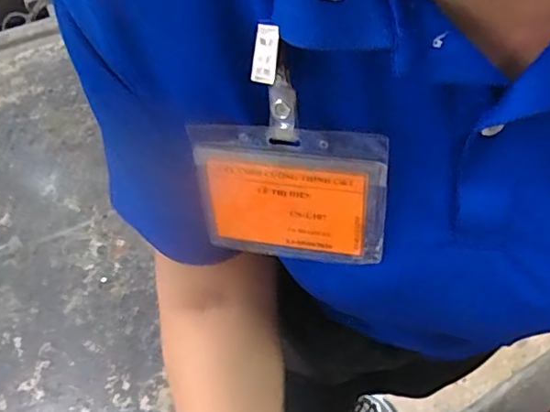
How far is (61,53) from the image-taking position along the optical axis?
6.846 feet

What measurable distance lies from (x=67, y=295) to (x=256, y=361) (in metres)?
1.26

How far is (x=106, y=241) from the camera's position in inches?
63.93

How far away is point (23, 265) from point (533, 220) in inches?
63.95

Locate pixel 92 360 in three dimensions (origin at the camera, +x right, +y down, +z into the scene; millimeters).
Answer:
(-486, 411, 1423)

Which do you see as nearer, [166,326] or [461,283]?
[461,283]

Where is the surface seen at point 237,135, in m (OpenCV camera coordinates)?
(-0.018, -0.035, 0.262)

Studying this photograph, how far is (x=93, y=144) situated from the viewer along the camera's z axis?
187.7 cm

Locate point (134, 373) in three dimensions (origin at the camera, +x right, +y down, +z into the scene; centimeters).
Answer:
(-36.9, 43.9, 139.8)

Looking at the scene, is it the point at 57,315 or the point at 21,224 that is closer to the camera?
the point at 57,315

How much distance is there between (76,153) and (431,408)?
4.530 feet

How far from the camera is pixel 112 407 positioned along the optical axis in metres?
1.35

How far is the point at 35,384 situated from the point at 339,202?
1.39 meters

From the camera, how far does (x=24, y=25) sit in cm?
218.6

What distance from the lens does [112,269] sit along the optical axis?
62.38 inches

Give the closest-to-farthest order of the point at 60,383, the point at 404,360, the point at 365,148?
the point at 365,148 < the point at 404,360 < the point at 60,383

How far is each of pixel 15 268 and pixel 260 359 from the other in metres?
1.42

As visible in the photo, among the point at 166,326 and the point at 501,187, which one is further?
the point at 166,326

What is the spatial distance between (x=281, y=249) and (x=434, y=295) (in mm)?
96

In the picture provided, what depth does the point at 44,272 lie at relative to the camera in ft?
5.14

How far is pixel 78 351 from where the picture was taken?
143.7 cm

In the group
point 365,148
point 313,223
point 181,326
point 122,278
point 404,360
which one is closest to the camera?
point 365,148

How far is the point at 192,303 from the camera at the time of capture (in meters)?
0.40
